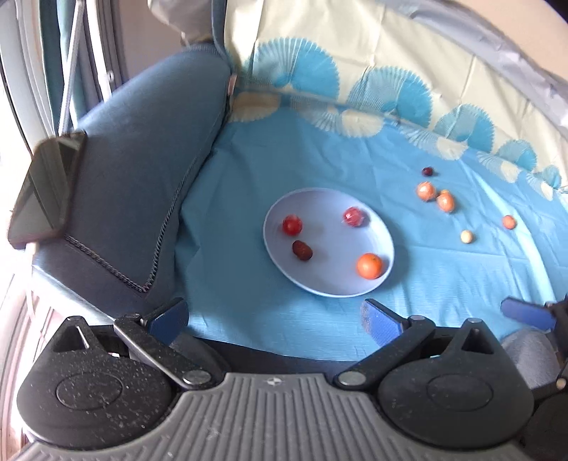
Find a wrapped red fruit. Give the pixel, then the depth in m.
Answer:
(354, 216), 0.411 m

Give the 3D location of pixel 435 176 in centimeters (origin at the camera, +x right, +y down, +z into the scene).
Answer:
(39.4, -14.9, 55.7)

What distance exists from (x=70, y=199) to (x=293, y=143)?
1.535 ft

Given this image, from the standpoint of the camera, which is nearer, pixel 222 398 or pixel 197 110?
pixel 222 398

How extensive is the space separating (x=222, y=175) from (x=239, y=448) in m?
0.470

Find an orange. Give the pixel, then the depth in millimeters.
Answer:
[370, 265], 348 millimeters

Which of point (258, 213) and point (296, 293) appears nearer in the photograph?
point (296, 293)

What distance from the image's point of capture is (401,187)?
515mm

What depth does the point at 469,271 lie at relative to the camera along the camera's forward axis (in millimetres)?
393

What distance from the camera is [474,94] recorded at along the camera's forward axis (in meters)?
0.563

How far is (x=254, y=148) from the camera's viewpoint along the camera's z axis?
535 mm

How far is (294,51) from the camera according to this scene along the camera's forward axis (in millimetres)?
562

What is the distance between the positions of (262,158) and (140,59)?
742mm

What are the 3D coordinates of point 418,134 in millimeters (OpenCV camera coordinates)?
(417, -300, 656)

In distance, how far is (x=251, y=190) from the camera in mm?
454

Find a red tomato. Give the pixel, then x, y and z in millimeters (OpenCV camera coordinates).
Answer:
(292, 225), at (23, -16, 385)

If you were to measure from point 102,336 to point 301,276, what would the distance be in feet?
0.940

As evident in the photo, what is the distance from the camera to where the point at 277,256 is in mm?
353

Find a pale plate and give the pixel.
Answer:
(329, 287)

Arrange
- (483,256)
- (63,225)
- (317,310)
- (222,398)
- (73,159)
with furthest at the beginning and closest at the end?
(483,256) > (317,310) > (73,159) > (63,225) > (222,398)

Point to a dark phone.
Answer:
[42, 187]

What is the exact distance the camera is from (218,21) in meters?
0.510

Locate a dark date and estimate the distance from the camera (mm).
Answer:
(302, 250), 365 mm
